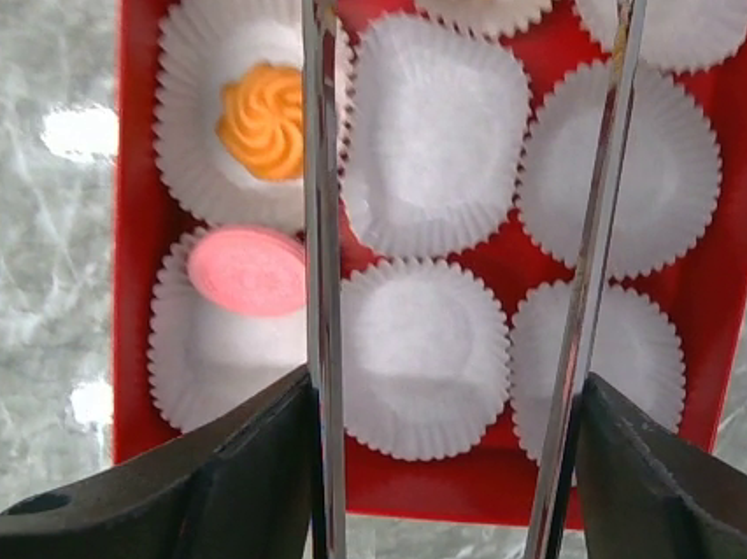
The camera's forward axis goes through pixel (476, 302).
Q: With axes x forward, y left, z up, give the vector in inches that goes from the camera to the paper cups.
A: (9.3, 0.5, 2.3)
